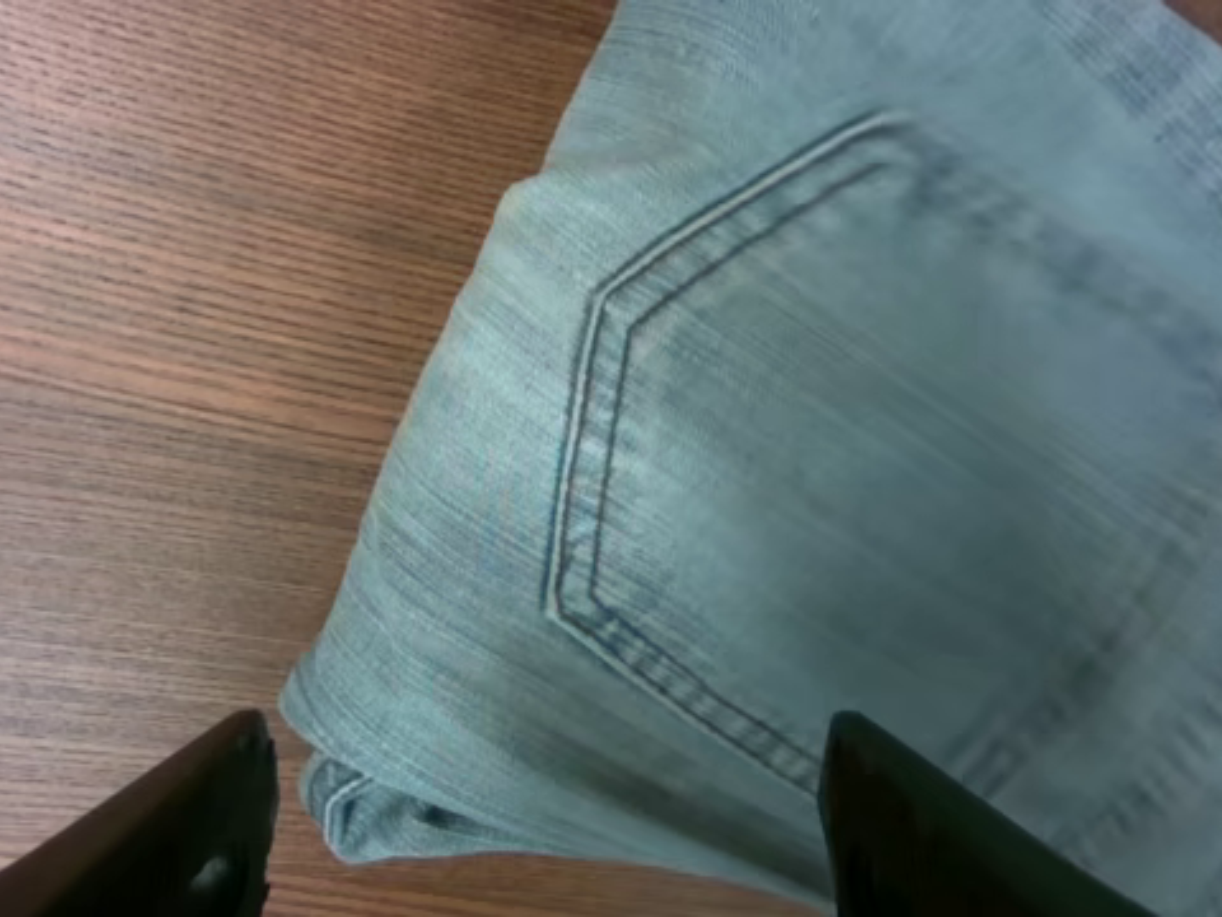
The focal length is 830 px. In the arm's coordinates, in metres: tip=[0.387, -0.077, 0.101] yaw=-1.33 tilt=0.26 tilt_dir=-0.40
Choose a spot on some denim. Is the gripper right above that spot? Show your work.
Denim: pixel (887, 441)
Where the gripper would land: (482, 499)
Gap right in the picture ≈ 0.103 m
Gap up in the picture ≈ 0.011 m
Picture right, in the arm's axes = (cos(yaw), sin(yaw)) = (cos(-1.33), sin(-1.33)) = (0.238, -0.971)
Picture up, in the arm's axes = (-sin(yaw), cos(yaw)) = (0.971, 0.238)
Move = gap right · picture right + gap up · picture up = 0.103 · (0.238, -0.971) + 0.011 · (0.971, 0.238) = (0.035, -0.097) m
Goal = tip + move = (0.387, -0.077) + (0.035, -0.097) = (0.422, -0.174) m
Length of the move = √(0.035² + (-0.097)²) = 0.103 m
Lined up (within 0.02 m)? 0.103 ≥ 0.02, so no
